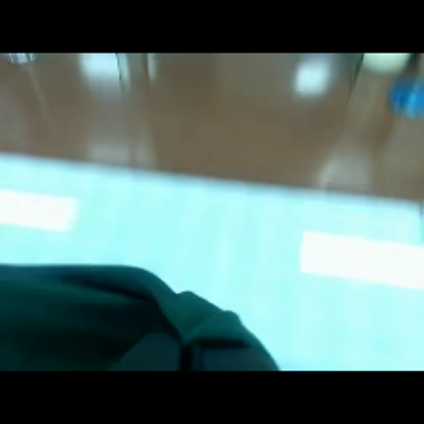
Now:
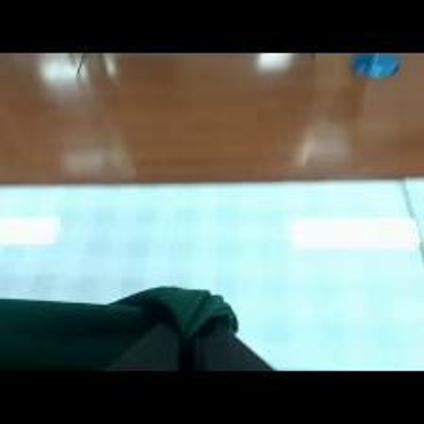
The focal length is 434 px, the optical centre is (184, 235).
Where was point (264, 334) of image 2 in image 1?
[274, 324]
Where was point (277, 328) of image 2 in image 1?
[288, 320]
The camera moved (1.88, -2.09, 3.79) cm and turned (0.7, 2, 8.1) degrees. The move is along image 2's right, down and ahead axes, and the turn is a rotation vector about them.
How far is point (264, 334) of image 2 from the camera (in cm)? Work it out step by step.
Match in image 1: (274, 324)
Lens distortion: small
With the camera's turn undone = (274, 324) rotated by (-0.7, -2, -8.1) degrees = (270, 316)
Parallax in y = 316 - 334 = -18 px
Pixels from centre = 316 - 235 = 81 px
Depth = (focal length * move down - pixels from centre * move ahead) / parallax = (434 * (-2.09) - 81 * 3.79) / (-18) = (-907.06 - 306.99) / (-18) = -1214.05 / (-18) = 67.4 cm
